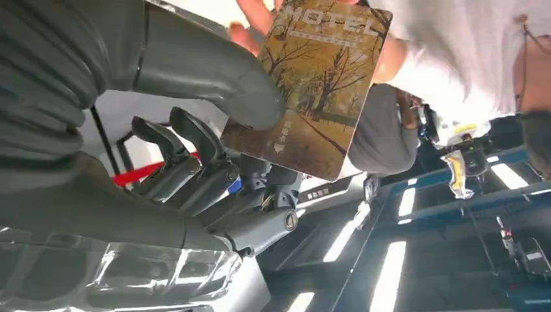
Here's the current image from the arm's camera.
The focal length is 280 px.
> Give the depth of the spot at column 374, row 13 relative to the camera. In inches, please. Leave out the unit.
5.1
